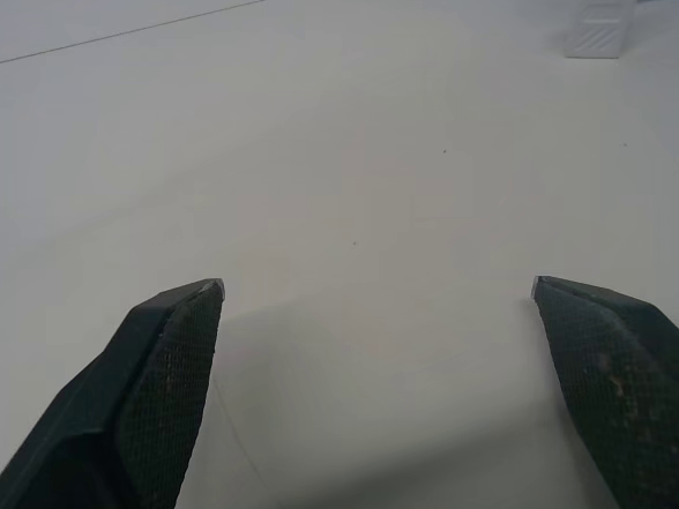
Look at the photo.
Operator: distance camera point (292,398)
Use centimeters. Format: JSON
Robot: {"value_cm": 10}
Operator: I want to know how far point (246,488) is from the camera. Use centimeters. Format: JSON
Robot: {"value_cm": 9}
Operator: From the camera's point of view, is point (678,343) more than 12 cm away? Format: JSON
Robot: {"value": false}
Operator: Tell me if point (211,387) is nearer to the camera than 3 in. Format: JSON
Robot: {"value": false}
